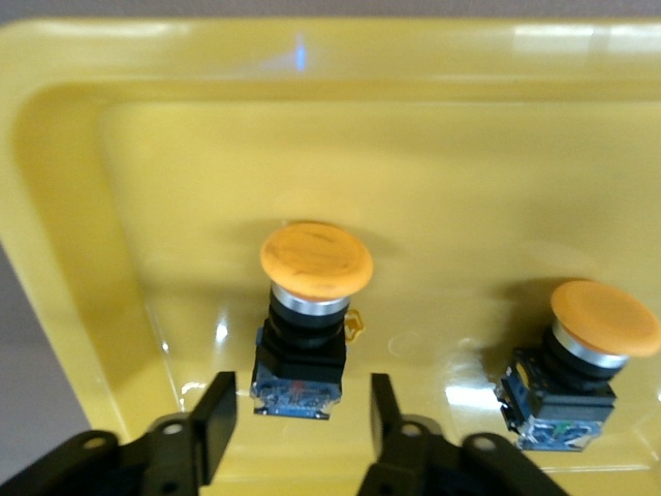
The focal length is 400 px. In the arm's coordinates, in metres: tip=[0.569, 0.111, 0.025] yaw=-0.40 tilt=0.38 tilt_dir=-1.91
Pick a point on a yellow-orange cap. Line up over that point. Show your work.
Yellow-orange cap: pixel (316, 260)
Going straight down, the gripper lands at: (306, 395)
Offset right in the picture ≈ 0.006 m
Offset up in the picture ≈ 0.062 m
Picture right, in the arm's axes = (cos(yaw), sin(yaw)) = (cos(-0.40), sin(-0.40)) = (0.921, -0.389)
Picture up, in the arm's axes = (-sin(yaw), cos(yaw)) = (0.389, 0.921)
Move = offset right × picture right + offset up × picture up = 0.006 × (0.921, -0.389) + 0.062 × (0.389, 0.921) = (0.030, 0.055) m
Target = tip + move = (0.569, 0.111) + (0.030, 0.055) = (0.599, 0.166) m
Length of the move = √(0.030² + 0.055²) = 0.063 m
Already lined up (within 0.02 m)? 0.063 ≥ 0.02, so no
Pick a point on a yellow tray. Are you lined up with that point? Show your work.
Yellow tray: pixel (123, 186)
Going straight down, the gripper lands at: (306, 395)
Offset right in the picture ≈ -0.064 m
Offset up in the picture ≈ 0.083 m
Picture right, in the arm's axes = (cos(yaw), sin(yaw)) = (cos(-0.40), sin(-0.40)) = (0.921, -0.389)
Picture up, in the arm's axes = (-sin(yaw), cos(yaw)) = (0.389, 0.921)
Move = offset right × picture right + offset up × picture up = -0.064 × (0.921, -0.389) + 0.083 × (0.389, 0.921) = (-0.027, 0.101) m
Target = tip + move = (0.569, 0.111) + (-0.027, 0.101) = (0.542, 0.212) m
Length of the move = √((-0.027)² + 0.101²) = 0.105 m
Lined up (within 0.02 m)? 0.105 ≥ 0.02, so no
